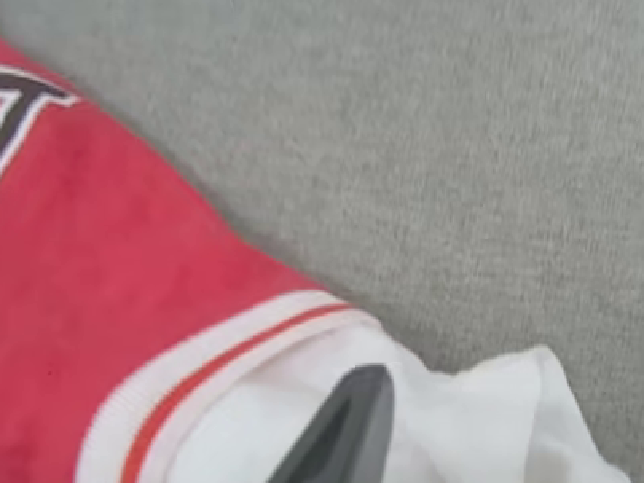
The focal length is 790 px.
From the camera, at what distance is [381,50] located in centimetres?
24.6

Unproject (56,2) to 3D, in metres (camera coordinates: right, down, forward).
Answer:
(-0.083, -0.078, 0.287)

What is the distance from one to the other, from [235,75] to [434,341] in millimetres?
105

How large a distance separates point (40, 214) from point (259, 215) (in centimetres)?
5.2

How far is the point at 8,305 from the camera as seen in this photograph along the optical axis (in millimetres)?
199

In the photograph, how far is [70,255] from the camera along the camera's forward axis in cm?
20.7

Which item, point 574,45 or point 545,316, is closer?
point 545,316

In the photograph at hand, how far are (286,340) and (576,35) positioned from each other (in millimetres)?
131

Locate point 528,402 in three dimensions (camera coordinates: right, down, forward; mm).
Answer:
(40, 32, 151)

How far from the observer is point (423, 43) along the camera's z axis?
0.799 feet

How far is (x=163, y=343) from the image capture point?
0.612ft

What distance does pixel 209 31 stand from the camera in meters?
0.265

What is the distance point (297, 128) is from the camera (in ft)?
0.790

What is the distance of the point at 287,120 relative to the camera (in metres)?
0.243

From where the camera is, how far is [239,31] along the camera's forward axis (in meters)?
0.262

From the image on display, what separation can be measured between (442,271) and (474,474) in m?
0.074

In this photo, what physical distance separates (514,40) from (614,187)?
5.9cm

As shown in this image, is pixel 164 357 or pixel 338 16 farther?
pixel 338 16

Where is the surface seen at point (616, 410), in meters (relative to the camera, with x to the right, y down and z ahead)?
(0.071, 0.042, 0.185)
